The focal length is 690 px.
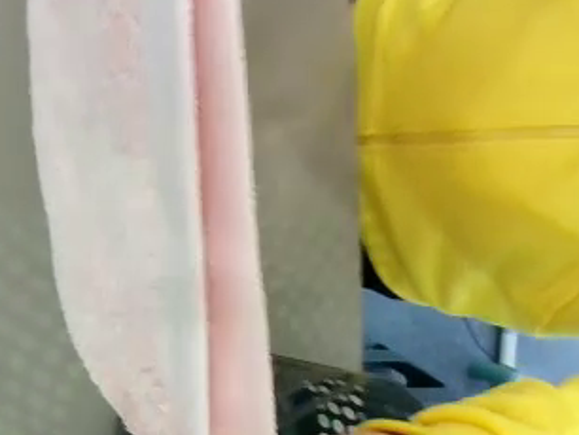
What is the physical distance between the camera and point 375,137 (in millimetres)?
682

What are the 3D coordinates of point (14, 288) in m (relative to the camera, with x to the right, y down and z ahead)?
(-0.222, 0.055, 0.524)

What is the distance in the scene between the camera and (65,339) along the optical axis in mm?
546

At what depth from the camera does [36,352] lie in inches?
21.05

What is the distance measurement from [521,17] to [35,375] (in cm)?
49.3

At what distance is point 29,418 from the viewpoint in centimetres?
53.4

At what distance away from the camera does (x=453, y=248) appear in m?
0.635

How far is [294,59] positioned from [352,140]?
100 mm

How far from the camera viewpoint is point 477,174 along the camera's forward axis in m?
0.570

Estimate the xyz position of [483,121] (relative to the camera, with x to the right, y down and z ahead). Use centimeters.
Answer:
(16.1, -8.0, 55.3)

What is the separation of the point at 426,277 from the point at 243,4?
1.057ft

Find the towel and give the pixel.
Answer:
(152, 199)

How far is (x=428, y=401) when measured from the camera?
1.387m

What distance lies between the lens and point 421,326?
6.242 ft
